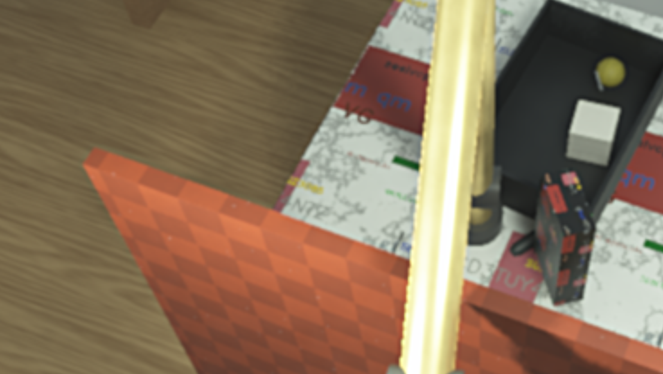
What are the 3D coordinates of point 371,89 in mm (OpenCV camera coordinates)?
(57, -139, 1536)

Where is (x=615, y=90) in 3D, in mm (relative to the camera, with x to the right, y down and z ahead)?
(399, -136, 1485)

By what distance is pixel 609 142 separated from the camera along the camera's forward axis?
137.7 centimetres

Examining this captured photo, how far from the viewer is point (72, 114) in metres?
2.570

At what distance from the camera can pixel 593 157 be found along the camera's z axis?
141.4 centimetres

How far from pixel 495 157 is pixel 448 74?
611mm

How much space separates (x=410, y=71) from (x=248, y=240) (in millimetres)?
626

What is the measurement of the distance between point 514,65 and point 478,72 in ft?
2.046

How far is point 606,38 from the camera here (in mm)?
1490

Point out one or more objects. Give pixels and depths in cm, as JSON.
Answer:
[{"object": "cube", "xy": [593, 132], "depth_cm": 138.4}, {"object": "box", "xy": [563, 236], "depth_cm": 117.3}]

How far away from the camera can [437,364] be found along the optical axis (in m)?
0.832

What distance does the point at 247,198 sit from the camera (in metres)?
2.389

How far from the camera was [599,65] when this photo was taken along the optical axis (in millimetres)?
1474

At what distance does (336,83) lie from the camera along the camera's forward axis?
2538mm
